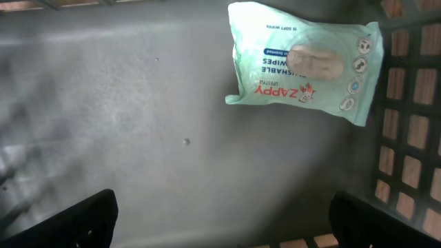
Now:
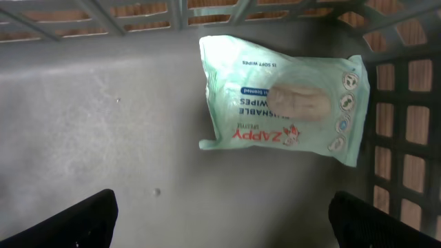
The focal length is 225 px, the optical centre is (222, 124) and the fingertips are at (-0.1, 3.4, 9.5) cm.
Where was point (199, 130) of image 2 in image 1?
[225, 87]
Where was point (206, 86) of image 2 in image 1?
[233, 47]
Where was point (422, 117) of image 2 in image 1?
[430, 79]
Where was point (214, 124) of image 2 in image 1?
[239, 81]
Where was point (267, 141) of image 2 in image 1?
[285, 97]
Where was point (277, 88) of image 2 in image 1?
[296, 51]
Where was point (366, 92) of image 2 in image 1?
[379, 57]
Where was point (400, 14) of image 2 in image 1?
out of view
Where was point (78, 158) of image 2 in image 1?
[123, 108]
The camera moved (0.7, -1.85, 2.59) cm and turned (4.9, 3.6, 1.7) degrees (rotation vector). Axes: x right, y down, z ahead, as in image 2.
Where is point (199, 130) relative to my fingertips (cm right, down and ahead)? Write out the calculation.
In image 1: (225, 87)
Lens distortion: small
Corrected for the turn = (225, 87) rotated by (-4.9, -3.6, -1.7) degrees = (210, 107)
Disparity in y = 107 - 130 = -23 px
Pixels from centre = 107 - 124 = -17 px
Depth = (focal length * move down - pixels from centre * move ahead) / disparity = (225 * (-1.85) - (-17) * 2.59) / (-23) = (-416.25 - (-44.03)) / (-23) = -372.22 / (-23) = 16.2 cm
Right of the camera = (x - centre x) * depth / focal length = (199 - 222) * 16.2 / 225 = -1.7 cm
Down from the camera = (y - centre y) * depth / focal length = (130 - 124) * 16.2 / 225 = 0.4 cm
Offset = (right, down, depth) - fingertips = (-1.7, 0.4, 16.2) - (-0.1, 3.4, 9.5) = (-1.6, -3.0, 6.7) cm
Between the fingers? no
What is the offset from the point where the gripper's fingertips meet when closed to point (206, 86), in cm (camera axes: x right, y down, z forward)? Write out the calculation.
In image 1: (233, 47)
Lens distortion: small
Corrected for the turn = (233, 47) rotated by (-4.9, -3.6, -1.7) degrees = (217, 68)
Disparity in y = 68 - 86 = -18 px
Pixels from centre = 68 - 124 = -56 px
Depth = (focal length * move down - pixels from centre * move ahead) / disparity = (225 * (-1.85) - (-56) * 2.59) / (-18) = (-416.25 - (-145.04)) / (-18) = -271.21 / (-18) = 15.1 cm
Right of the camera = (x - centre x) * depth / focal length = (206 - 222) * 15.1 / 225 = -1.1 cm
Down from the camera = (y - centre y) * depth / focal length = (86 - 124) * 15.1 / 225 = -2.6 cm
Offset = (right, down, depth) - fingertips = (-1.1, -2.6, 15.1) - (-0.1, 3.4, 9.5) = (-1.0, -6.0, 5.6) cm
Between the fingers? no
